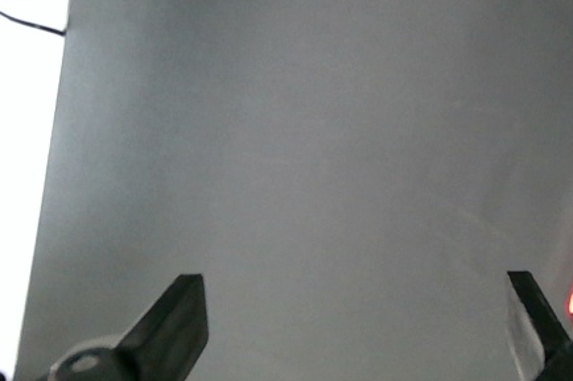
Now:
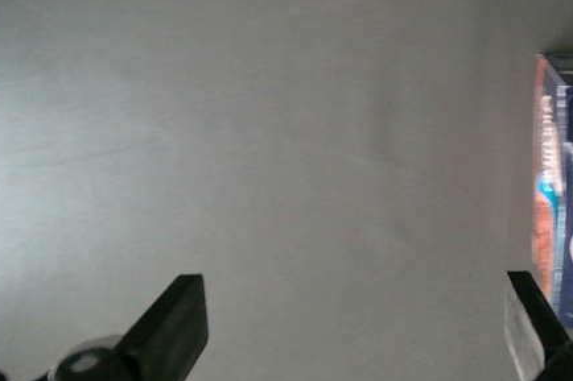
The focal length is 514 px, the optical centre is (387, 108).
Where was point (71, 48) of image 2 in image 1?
[360, 114]
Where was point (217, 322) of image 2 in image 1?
[393, 310]
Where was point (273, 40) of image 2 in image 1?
[503, 146]
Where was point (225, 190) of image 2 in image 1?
[433, 229]
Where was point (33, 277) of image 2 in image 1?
[270, 252]
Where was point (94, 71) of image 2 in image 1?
[370, 133]
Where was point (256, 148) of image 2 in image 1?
[465, 208]
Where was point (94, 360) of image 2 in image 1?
on the gripper
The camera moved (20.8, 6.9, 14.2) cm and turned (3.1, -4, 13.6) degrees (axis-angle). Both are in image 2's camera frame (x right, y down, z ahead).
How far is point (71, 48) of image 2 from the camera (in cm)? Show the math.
Same point in image 1: (360, 114)
Lens distortion: small
With the camera's turn undone = (360, 114) rotated by (-3.1, 4, -13.6) degrees = (401, 144)
Parallax in x = 401 - 71 = 330 px
Pixels from centre = 401 - 387 = 14 px
Depth = (focal length * move right - pixels from centre * move ahead) / parallax = (514 * 20.8 - 14 * 14.2) / 330 = (10691.2 - 198.8) / 330 = 10492.4 / 330 = 31.8 cm
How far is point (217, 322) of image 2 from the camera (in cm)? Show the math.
Same point in image 1: (393, 310)
Lens distortion: small
With the camera's turn undone = (393, 310) rotated by (-3.1, 4, -13.6) degrees = (481, 332)
Parallax in x = 481 - 217 = 264 px
Pixels from centre = 481 - 387 = 94 px
Depth = (focal length * move right - pixels from centre * move ahead) / parallax = (514 * 20.8 - 94 * 14.2) / 264 = (10691.2 - 1334.8) / 264 = 9356.4 / 264 = 35.4 cm
